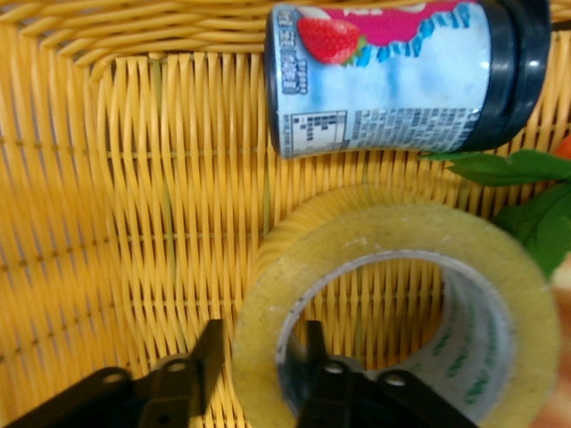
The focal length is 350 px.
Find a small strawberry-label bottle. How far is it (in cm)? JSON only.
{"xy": [426, 76], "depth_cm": 9.7}
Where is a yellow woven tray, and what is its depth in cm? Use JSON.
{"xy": [145, 185], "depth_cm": 15.4}
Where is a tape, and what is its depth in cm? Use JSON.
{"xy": [488, 360], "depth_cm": 13.4}
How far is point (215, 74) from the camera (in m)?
0.142
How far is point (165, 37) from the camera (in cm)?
12.9
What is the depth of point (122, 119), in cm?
14.7
